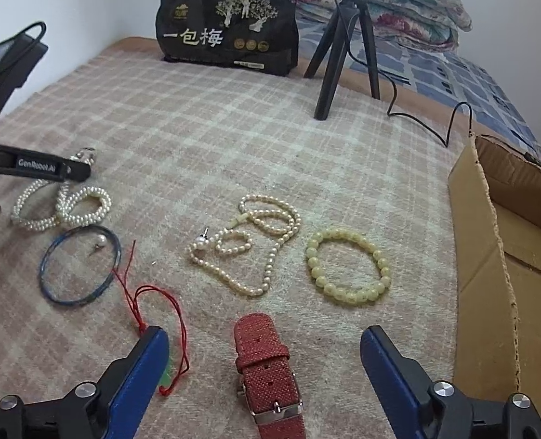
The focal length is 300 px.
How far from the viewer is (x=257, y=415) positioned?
9.1cm

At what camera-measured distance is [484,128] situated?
0.411m

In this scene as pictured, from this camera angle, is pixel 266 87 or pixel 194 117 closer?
pixel 194 117

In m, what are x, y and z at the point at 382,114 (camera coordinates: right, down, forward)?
(0.147, -0.142, 0.358)

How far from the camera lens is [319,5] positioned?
2.774 feet

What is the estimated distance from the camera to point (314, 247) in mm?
200

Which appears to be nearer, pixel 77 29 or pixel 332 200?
pixel 332 200

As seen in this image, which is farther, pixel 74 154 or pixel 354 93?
pixel 354 93

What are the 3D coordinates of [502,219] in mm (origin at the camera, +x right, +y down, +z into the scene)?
(243, -7, 241)

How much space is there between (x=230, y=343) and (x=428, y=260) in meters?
0.157

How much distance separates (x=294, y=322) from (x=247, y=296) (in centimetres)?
3.2

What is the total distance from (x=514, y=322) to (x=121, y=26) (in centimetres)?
76.9

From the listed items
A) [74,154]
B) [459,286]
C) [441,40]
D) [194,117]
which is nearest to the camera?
[459,286]

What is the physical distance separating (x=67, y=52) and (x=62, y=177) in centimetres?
44.2

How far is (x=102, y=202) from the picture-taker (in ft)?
0.704

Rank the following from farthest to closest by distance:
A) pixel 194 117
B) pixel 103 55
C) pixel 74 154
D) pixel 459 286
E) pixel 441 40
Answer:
pixel 441 40 > pixel 103 55 > pixel 194 117 > pixel 74 154 > pixel 459 286

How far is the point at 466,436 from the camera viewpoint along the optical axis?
44 mm

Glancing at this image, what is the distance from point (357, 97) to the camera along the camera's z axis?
384 millimetres

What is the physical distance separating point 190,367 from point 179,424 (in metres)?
0.033

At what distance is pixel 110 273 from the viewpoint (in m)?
0.173

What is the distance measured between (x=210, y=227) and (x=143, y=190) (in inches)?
2.85

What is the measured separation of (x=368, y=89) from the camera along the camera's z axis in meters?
0.414

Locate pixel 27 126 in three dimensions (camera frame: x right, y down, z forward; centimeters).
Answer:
(-33.7, -14.3, 29.8)
